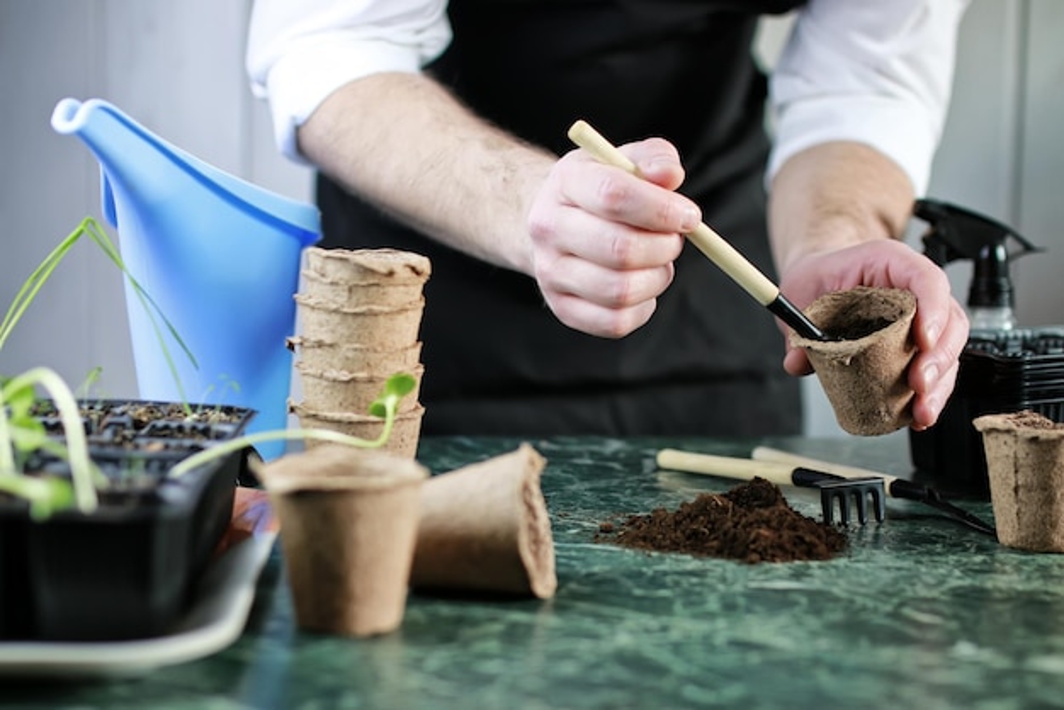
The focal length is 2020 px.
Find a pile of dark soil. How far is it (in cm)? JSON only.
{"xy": [731, 529], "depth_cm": 102.2}
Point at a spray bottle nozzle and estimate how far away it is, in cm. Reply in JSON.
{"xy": [974, 247], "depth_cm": 129.5}
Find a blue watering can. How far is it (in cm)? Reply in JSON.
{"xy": [201, 265], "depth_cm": 115.2}
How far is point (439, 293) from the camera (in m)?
1.45
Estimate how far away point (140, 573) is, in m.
0.82
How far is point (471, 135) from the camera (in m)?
1.23
